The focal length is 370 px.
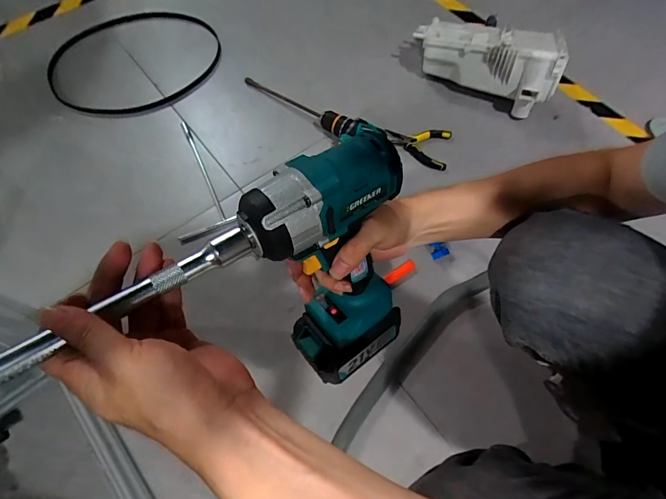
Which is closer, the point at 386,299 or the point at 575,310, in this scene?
the point at 575,310

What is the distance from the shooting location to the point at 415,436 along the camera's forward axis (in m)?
0.592

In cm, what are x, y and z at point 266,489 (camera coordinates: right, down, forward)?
(-3.5, 12.7, 19.6)

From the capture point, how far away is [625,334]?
294 mm

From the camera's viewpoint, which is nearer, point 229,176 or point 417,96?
point 229,176

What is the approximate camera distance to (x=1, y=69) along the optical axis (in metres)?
0.939

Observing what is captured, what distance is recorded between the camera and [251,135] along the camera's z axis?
832 millimetres

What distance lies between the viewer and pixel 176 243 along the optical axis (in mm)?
709

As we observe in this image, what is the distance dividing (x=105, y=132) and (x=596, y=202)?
893 mm

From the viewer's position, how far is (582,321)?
29.7cm

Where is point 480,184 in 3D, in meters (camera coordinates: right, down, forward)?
(0.148, -0.066, 0.375)

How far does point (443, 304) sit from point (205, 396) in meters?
0.545

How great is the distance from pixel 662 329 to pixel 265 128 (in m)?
0.761

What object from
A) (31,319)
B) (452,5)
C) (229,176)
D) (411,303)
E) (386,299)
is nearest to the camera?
(386,299)

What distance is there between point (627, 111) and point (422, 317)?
2.311 ft

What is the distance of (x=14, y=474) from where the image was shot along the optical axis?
0.559m

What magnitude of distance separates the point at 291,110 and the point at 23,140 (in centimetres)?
57.9

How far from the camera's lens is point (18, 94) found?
37.75 inches

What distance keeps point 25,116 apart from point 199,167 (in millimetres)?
580

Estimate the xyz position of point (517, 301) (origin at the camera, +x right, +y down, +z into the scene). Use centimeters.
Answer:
(15.8, 4.4, 31.7)

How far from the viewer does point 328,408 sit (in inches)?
23.71

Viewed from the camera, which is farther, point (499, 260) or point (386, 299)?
point (386, 299)

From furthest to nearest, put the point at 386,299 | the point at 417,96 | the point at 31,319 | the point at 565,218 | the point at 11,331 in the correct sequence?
the point at 417,96, the point at 31,319, the point at 11,331, the point at 386,299, the point at 565,218
